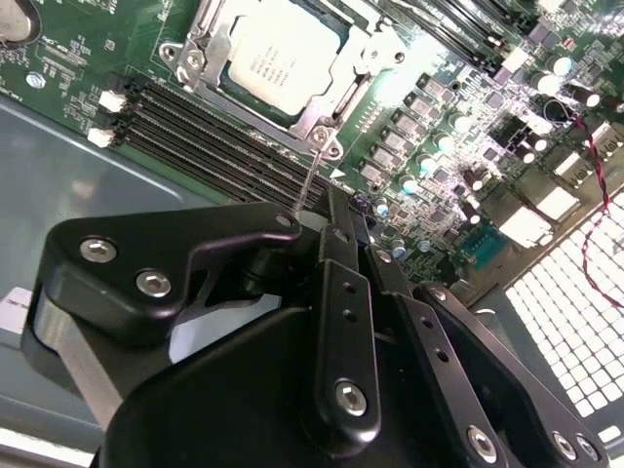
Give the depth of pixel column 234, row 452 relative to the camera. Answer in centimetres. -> 5
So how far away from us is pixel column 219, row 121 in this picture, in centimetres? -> 20
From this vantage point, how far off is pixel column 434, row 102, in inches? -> 8
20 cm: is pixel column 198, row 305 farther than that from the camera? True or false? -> false
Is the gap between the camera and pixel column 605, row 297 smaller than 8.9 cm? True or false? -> false
